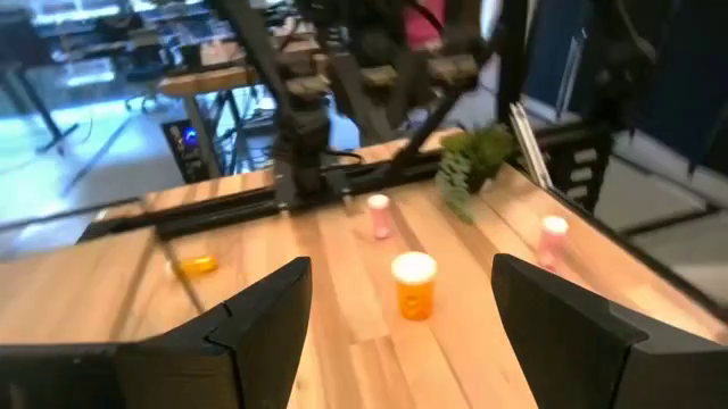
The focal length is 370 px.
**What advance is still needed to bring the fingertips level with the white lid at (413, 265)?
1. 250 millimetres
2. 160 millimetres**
1.

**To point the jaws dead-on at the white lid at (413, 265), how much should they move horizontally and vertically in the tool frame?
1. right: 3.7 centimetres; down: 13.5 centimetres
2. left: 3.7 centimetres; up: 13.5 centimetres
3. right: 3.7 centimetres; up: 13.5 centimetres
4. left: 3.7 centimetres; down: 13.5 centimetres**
1.

